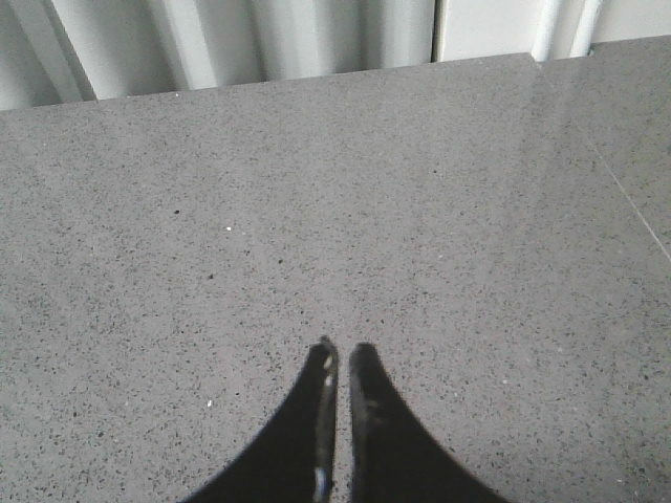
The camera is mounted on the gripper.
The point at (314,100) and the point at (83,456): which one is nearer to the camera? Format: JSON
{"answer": "point at (83,456)"}
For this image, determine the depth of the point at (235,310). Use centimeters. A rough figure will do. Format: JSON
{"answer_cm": 42}
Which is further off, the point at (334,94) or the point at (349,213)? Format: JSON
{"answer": "point at (334,94)"}
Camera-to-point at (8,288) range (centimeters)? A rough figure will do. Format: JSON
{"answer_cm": 44}
